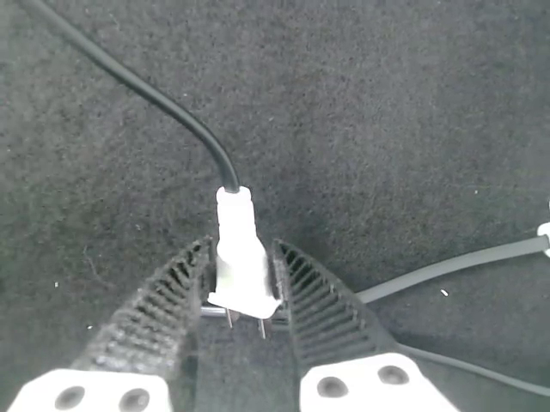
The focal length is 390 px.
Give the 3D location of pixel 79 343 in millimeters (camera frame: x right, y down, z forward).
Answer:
(-73, 55, 149)

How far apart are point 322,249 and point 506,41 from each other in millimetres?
96

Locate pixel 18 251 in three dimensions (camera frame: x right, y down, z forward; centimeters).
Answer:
(-9.6, 2.0, 15.0)

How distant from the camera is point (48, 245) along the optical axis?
149mm

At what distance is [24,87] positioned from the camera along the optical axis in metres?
0.148

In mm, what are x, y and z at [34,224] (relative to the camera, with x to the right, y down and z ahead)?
(-90, 9, 149)

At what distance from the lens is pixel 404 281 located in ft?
0.457

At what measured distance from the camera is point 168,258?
145 millimetres

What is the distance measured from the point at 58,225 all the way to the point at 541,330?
0.179 m

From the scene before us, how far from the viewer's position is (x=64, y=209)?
0.148 m

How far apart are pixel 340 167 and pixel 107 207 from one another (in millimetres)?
88

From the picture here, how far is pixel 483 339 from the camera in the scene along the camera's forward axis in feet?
0.452

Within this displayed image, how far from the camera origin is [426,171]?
0.138 m

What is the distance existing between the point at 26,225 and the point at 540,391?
0.649ft

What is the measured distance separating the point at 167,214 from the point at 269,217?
0.038 meters

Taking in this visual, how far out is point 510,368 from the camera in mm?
137

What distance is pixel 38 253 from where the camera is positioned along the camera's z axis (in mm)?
149

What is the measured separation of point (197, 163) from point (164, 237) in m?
0.030
